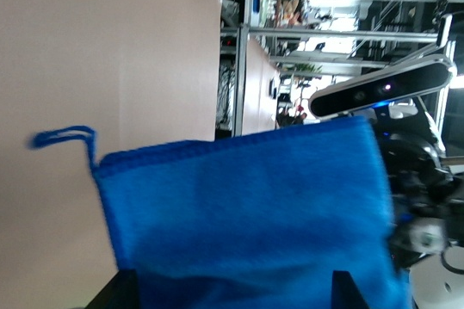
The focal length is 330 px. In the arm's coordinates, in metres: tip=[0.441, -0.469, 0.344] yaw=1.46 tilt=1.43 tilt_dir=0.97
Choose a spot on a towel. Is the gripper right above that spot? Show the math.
Towel: pixel (253, 213)
Going straight down, the gripper lands at: (234, 290)
Gap right in the picture: about 0.022 m
Gap up in the picture: about 0.033 m
Picture right, in the arm's axes = (cos(yaw), sin(yaw)) = (cos(1.46), sin(1.46)) = (0.111, 0.994)
Picture up, in the arm's axes = (-sin(yaw), cos(yaw)) = (-0.994, 0.111)
Move = gap right * picture right + gap up * picture up = 0.022 * (0.111, 0.994) + 0.033 * (-0.994, 0.111) = (-0.030, 0.026) m
New position = tip + move = (0.441, -0.469) + (-0.030, 0.026) = (0.411, -0.443) m
Distance to move = sqrt((-0.030)^2 + 0.026^2) = 0.040 m
Lined up (within 0.02 m)? 0.040 >= 0.02, so no
